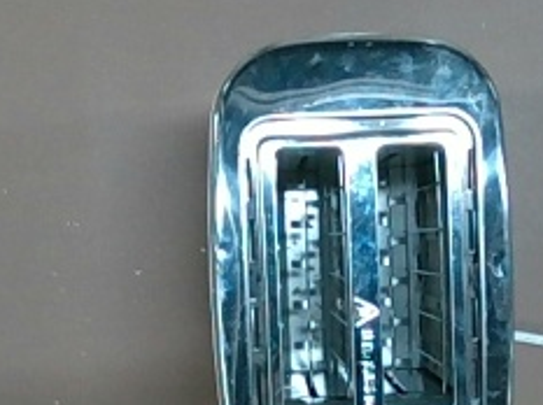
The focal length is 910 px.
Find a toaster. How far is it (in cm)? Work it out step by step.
Position in the image: (357, 287)
Endpoints: (212, 284), (512, 269)
Size in pixels = sqrt((512 - 212)^2 + (284 - 269)^2) = 300 px
Physical size: about 15.7 cm
Distance = focal length * physical size / size in pixels = 910 * 15.7 / 300 = 47.6 cm
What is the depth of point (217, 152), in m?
0.464
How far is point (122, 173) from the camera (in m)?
0.638
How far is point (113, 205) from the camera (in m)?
0.639
